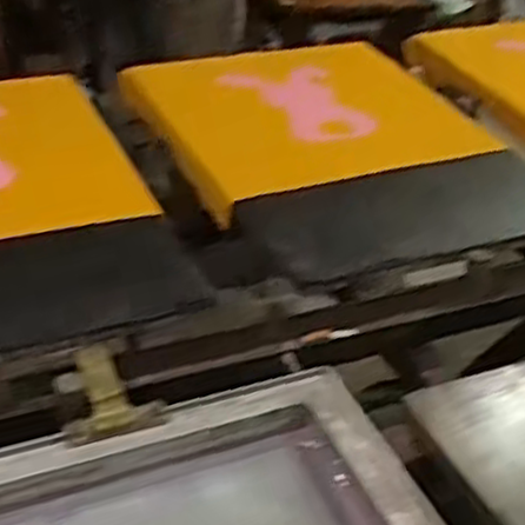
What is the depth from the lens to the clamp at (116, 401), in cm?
68.4
